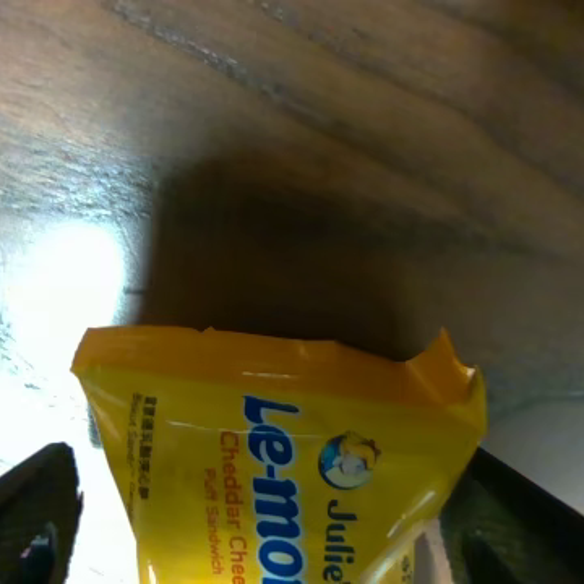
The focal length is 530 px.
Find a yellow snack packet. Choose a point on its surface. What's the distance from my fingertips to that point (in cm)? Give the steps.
Where the fingertips would meet: pixel (250, 483), depth ≈ 9.5 cm
Yellow snack packet: pixel (291, 445), depth ≈ 7.4 cm
Ahead = object depth - fingertip depth = 7.4 - 9.5 = -2.1 cm
Right of the fingertips ≈ 0.6 cm
Down from the fingertips ≈ -1.3 cm
Distance = sqrt(ahead^2 + right^2 + down^2) = sqrt((-2.1)^2 + 0.6^2 + (-1.3)^2) = 2.5 cm
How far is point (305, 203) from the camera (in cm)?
8.6
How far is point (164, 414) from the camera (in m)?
0.074
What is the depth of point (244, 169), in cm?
8.5
